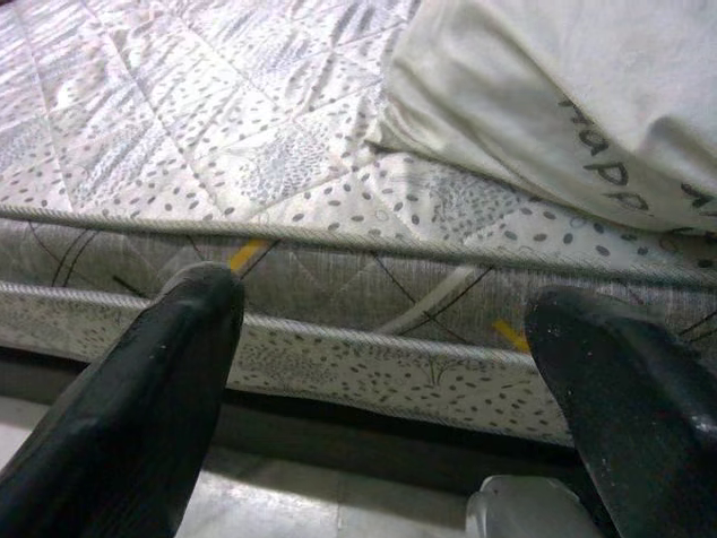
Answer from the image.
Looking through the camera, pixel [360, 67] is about 46.5 cm away.
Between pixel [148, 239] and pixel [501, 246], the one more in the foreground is pixel [501, 246].
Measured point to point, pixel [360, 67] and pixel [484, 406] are 34.6 cm apart.
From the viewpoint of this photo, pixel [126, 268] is 36.5 cm away.
